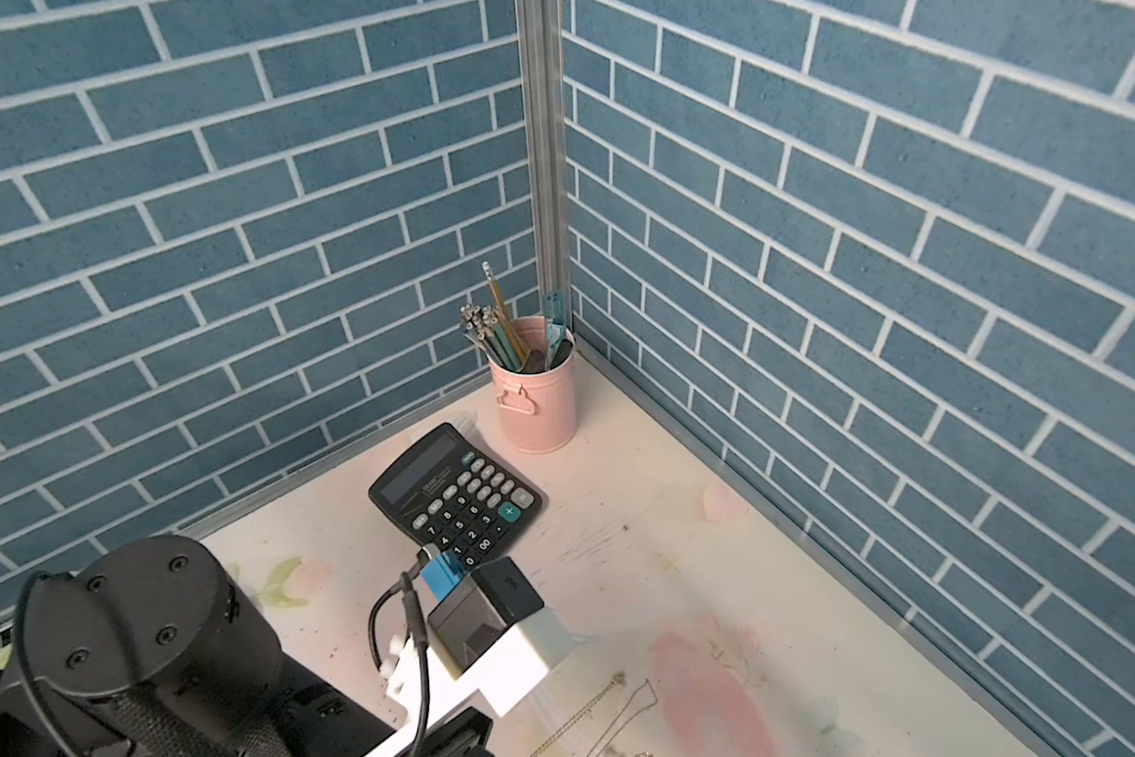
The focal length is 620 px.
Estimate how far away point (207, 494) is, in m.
0.708
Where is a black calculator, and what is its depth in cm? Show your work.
Pixel: (446, 493)
Opposite edges: (405, 452), (507, 545)
Size in the image = sqrt((507 - 405)**2 + (545 - 452)**2) = 138 px
True size ~ 14.8 cm
Depth = focal length * true size / size in the image = 620 * 14.8 / 138 = 66.5 cm
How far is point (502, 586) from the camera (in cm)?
24.1
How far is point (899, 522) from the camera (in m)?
0.560
